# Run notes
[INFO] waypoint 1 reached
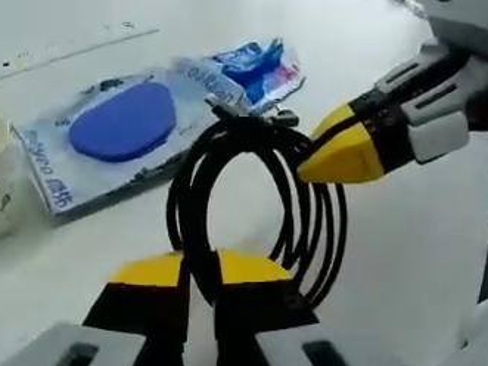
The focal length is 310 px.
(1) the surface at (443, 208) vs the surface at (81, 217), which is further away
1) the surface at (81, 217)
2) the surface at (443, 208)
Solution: 2)
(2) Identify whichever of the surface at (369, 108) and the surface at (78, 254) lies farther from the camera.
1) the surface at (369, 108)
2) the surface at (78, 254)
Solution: 2)
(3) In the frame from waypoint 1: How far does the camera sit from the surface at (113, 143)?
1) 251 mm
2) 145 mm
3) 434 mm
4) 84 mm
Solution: 1)
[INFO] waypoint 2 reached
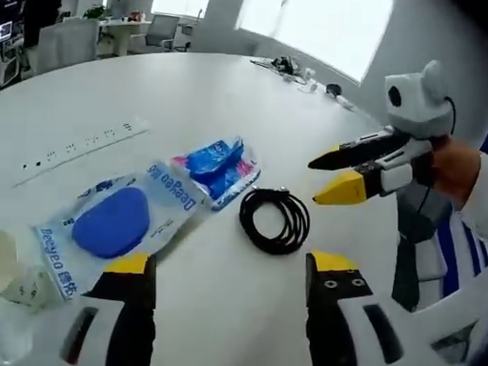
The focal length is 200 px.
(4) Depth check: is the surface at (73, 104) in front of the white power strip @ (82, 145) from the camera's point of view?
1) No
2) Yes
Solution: 1)
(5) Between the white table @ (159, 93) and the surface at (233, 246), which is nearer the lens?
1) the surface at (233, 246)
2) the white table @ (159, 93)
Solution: 1)
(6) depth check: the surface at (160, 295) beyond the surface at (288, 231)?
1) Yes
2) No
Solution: 2)
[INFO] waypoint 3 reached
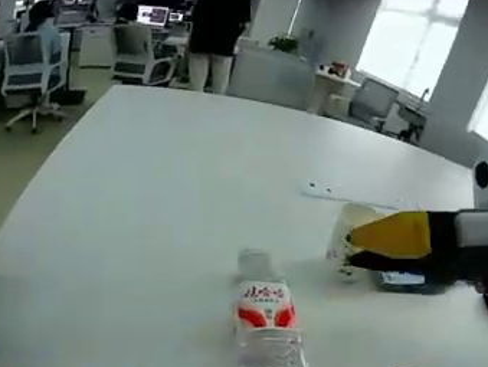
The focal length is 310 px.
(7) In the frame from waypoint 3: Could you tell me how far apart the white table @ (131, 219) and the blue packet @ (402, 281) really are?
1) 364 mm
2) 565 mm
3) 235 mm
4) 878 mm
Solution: 1)
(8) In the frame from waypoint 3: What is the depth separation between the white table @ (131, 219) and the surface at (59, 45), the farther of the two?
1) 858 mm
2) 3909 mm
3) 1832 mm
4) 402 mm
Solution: 3)
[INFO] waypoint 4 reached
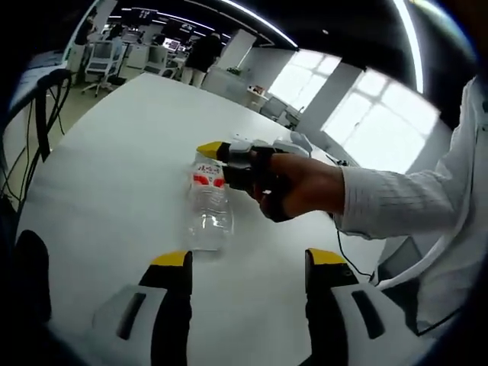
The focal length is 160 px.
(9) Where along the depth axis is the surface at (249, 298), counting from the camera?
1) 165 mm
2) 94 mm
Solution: 1)
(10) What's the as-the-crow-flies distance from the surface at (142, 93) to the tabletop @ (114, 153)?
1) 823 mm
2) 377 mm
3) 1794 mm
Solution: 2)
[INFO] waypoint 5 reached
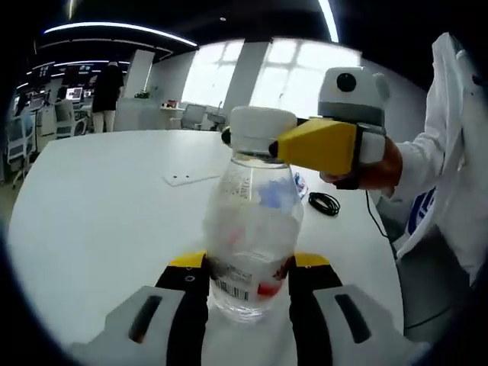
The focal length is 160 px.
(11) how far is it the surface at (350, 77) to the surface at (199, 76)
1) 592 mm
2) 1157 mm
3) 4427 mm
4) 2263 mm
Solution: 3)
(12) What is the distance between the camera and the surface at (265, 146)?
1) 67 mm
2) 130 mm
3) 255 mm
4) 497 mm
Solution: 1)
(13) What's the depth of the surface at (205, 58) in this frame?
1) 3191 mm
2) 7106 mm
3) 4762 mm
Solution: 1)
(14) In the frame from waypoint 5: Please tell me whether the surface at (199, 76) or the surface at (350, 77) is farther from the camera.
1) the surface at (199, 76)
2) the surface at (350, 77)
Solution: 1)
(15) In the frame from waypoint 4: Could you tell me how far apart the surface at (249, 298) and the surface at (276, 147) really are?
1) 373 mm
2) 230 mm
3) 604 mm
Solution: 2)
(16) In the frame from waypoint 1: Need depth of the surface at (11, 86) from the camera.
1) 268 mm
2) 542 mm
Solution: 1)
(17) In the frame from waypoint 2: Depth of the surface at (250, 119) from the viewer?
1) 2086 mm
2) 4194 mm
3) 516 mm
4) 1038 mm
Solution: 3)
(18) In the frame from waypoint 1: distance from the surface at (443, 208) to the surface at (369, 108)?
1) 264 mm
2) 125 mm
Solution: 1)
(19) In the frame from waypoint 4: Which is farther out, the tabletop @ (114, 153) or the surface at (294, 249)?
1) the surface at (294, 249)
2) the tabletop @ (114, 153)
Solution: 1)
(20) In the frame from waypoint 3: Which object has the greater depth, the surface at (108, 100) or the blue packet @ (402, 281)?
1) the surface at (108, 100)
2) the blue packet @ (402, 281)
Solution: 1)
